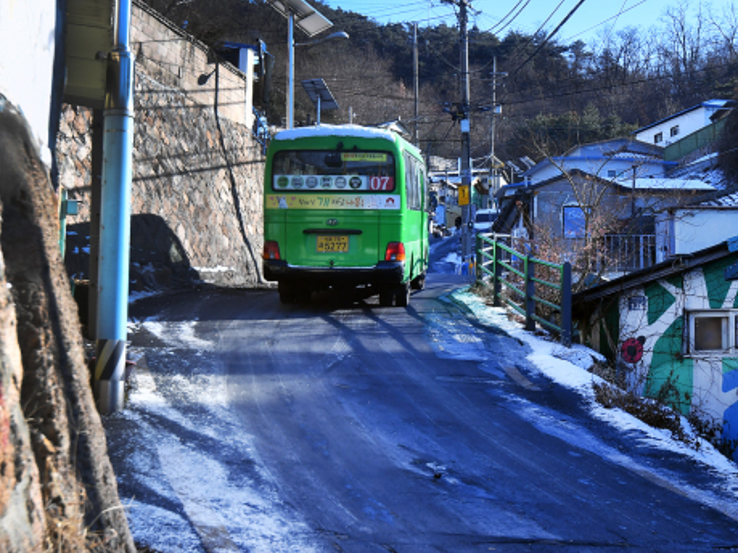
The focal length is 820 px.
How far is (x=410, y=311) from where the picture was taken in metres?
15.3

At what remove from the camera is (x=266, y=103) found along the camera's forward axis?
31573 millimetres

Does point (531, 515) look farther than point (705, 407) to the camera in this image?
No

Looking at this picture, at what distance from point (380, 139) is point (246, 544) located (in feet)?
33.2

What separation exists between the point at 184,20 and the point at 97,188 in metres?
24.1

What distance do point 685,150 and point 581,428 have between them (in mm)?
39369

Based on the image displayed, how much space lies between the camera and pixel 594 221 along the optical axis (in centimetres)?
2331

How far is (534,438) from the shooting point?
836 centimetres

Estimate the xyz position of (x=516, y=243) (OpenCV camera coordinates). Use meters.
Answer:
(4.61, -1.03, 25.27)

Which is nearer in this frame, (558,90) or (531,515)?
(531,515)

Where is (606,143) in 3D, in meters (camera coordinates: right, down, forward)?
(12.69, -7.08, 43.01)

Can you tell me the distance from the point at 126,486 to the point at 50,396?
2.26 m

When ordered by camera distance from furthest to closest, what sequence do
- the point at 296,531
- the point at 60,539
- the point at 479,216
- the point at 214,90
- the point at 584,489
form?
1. the point at 479,216
2. the point at 214,90
3. the point at 584,489
4. the point at 296,531
5. the point at 60,539

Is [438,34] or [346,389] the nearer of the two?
[346,389]

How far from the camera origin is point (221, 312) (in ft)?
47.7

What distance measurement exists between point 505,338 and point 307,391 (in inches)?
175

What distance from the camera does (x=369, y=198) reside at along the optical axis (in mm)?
14469

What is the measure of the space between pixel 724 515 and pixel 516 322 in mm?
7791

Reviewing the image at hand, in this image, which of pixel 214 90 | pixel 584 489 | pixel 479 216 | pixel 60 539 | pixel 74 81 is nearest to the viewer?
pixel 60 539

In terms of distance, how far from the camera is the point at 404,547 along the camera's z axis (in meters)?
5.53

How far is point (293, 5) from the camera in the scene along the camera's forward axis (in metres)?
25.4

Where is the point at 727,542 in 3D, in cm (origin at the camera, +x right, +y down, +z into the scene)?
(265, 197, 584)

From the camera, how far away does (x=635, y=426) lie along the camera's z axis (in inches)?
353
